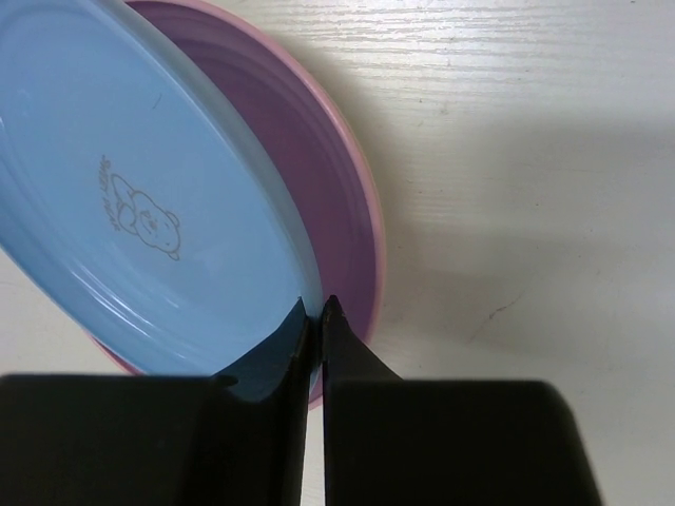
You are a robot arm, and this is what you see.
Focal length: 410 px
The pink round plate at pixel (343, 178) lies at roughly 18.1 cm from the camera.
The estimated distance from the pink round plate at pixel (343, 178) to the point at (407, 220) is 3.5 cm.
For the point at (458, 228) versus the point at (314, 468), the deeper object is the point at (458, 228).
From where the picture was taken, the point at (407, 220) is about 18.8 cm away.
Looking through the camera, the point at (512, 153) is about 16.6 cm away.
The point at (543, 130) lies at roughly 16.0 cm from the camera.
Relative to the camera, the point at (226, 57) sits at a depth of 17.8 cm.
